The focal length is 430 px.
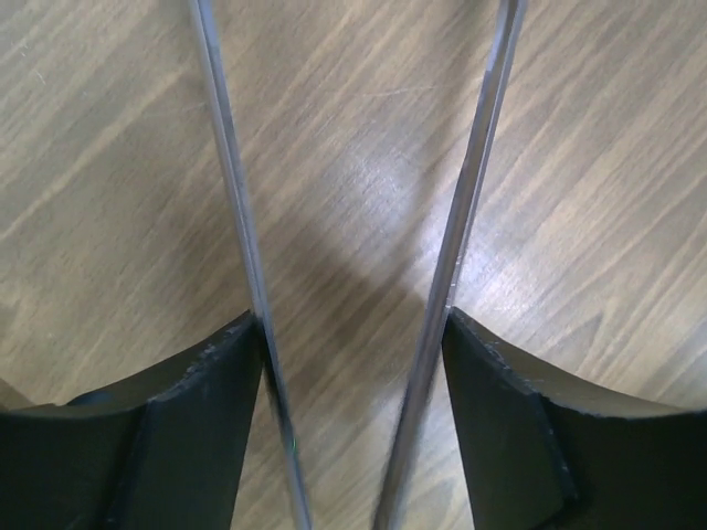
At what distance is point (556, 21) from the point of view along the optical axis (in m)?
0.162

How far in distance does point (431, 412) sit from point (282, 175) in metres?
0.109

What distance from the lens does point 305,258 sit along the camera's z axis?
0.161 metres

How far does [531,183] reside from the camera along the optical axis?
6.57 inches

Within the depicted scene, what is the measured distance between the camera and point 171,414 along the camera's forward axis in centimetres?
7.7

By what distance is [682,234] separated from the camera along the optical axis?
175 mm

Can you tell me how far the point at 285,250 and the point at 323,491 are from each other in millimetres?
97

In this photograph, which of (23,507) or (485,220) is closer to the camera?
(23,507)

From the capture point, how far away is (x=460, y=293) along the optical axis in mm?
167

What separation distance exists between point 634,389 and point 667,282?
0.153 ft

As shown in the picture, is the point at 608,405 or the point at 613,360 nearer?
the point at 608,405

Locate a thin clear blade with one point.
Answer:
[238, 221]

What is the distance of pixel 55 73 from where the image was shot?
14.7cm

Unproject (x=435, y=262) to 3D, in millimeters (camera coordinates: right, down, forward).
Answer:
(30, -2, 165)

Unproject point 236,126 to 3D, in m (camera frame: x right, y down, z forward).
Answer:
(-0.043, -0.051, 0.154)

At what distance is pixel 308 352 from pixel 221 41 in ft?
0.383

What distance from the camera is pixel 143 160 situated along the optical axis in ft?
0.499

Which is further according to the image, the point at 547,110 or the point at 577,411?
the point at 547,110
